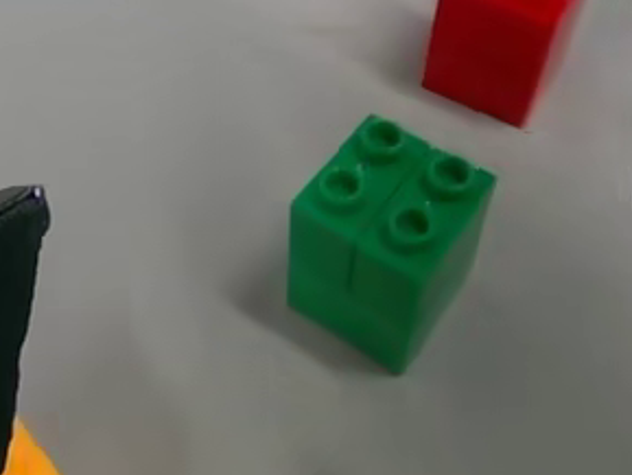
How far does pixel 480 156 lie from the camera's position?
225 mm

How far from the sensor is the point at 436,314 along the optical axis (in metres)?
0.187

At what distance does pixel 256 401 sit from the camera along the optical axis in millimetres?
182

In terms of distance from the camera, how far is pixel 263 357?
18.9 cm

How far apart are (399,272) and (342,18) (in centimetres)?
11.8

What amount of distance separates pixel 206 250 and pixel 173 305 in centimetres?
1.6

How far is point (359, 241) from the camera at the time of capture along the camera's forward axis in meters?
0.168

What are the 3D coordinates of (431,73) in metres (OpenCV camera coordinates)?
(0.031, -0.045, 0.235)

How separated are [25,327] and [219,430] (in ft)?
0.304

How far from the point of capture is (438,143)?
228 millimetres

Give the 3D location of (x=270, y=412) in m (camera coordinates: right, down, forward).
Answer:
(-0.010, 0.036, 0.181)

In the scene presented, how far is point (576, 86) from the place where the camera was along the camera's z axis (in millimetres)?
242

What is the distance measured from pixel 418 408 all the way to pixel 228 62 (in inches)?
4.54

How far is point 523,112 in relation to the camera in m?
0.227

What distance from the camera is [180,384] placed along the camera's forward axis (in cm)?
18.4

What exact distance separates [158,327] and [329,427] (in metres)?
0.044

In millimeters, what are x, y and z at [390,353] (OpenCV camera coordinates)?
(15, 24, 184)

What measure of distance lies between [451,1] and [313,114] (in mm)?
47
